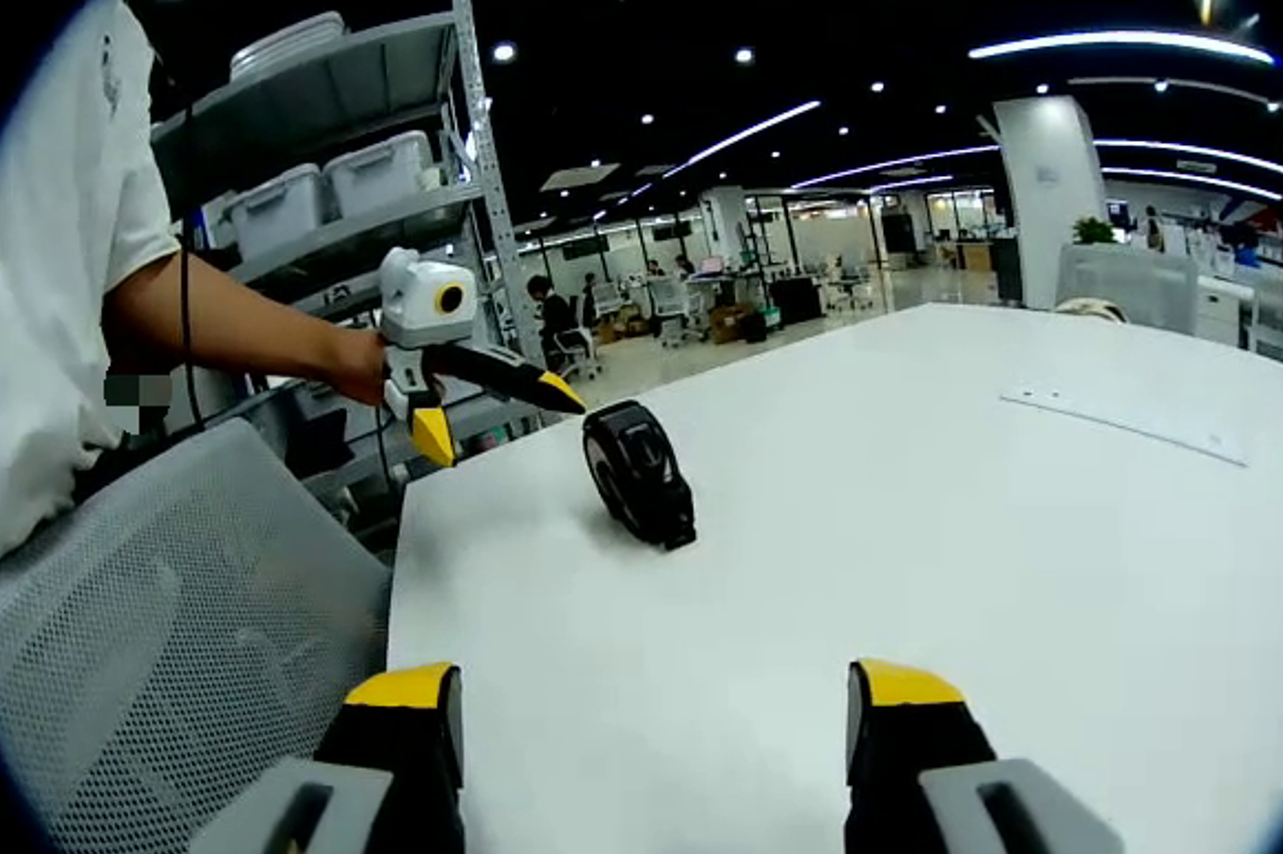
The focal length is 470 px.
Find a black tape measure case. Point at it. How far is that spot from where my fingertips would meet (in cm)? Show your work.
Where the fingertips would meet: at (670, 662), depth ≈ 12.5 cm
Black tape measure case: at (641, 486), depth ≈ 29.6 cm
Forward = object depth - fingertip depth = 29.6 - 12.5 = 17.1 cm
Right of the fingertips ≈ -1.3 cm
Down from the fingertips ≈ -3.8 cm
Straight-line distance = √(forward² + right² + down²) = √(17.1² + (-1.3)² + (-3.8)²) = 17.6 cm
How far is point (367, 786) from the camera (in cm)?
6.9
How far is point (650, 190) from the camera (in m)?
5.24
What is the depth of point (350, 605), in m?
0.27
